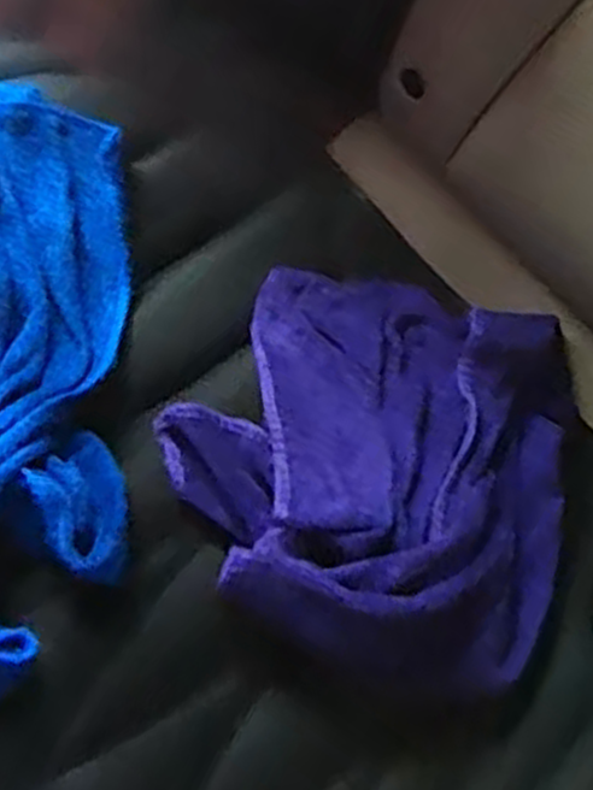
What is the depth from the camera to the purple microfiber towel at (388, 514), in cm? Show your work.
Opposite edges: (363, 279), (366, 692)
Actual size parallel to the image plane ≈ 18.5 cm
Apparent size = √((366 - 363)² + (692 - 279)²) = 413 px
Focal length ≈ 960 px
Depth = focal length × actual size / apparent size = 960 × 18.5 / 413 = 43.0 cm
